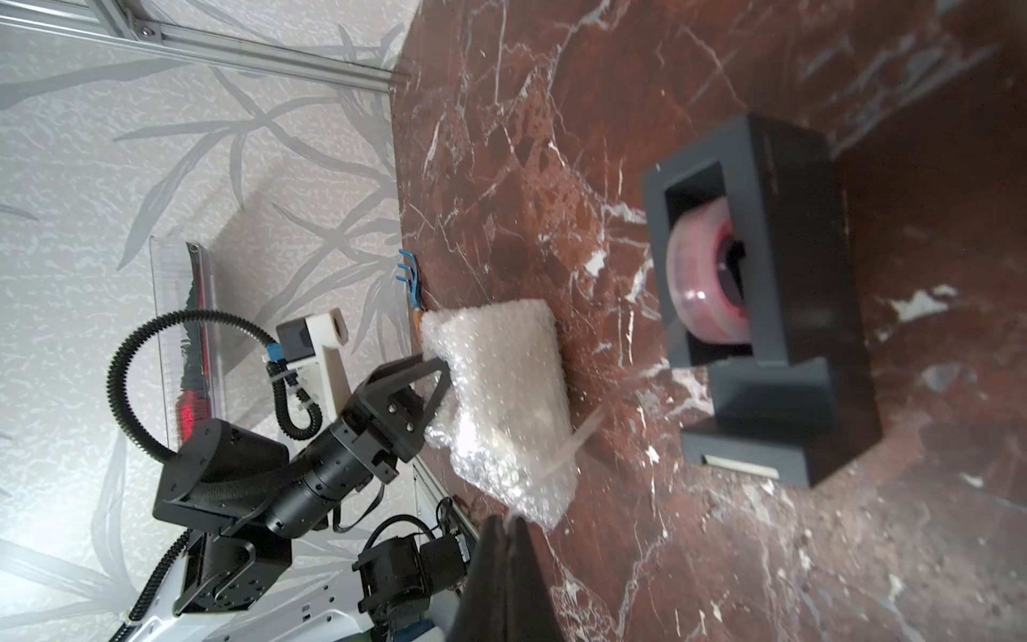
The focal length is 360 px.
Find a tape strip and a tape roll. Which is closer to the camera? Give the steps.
Tape strip: at (573, 445), depth ≈ 27.4 cm
Tape roll: at (702, 271), depth ≈ 12.0 cm
Depths: 12.0 < 27.4
Answer: tape roll
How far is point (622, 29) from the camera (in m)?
0.217
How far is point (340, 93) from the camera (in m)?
0.711
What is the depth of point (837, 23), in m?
0.135
